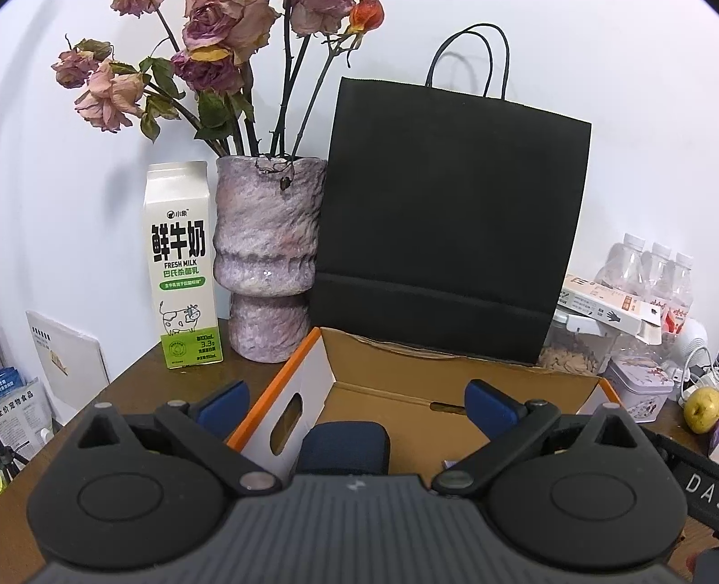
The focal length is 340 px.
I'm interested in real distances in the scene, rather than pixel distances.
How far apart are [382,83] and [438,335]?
0.257m

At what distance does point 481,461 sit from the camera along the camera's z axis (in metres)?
0.065

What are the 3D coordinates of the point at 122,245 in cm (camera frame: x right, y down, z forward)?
(-43.8, -8.9, 51.0)

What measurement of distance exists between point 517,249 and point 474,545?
0.302m

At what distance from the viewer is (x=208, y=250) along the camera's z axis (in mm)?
330

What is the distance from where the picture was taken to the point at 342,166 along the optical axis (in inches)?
12.03

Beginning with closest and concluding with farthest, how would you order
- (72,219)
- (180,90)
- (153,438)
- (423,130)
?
1. (153,438)
2. (423,130)
3. (180,90)
4. (72,219)

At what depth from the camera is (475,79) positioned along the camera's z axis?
0.345 meters

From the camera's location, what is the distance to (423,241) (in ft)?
1.038

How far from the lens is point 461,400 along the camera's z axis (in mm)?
343

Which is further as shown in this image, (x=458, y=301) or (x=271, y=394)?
(x=458, y=301)

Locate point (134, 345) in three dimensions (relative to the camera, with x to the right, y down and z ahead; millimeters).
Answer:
(-471, 109, 587)

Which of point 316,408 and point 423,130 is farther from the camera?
point 316,408

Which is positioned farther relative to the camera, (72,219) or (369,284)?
(72,219)

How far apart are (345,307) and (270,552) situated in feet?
1.019

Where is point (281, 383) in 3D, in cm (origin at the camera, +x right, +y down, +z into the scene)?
(-6.2, 7.3, 25.7)

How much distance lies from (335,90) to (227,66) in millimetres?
198

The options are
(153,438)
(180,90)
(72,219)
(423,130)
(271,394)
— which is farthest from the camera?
(72,219)

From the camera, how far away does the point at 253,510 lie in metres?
0.048

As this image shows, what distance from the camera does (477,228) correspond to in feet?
0.990

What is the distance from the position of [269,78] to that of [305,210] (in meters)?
0.221

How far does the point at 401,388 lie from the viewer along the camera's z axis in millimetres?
354

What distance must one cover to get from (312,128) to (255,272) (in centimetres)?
20.9
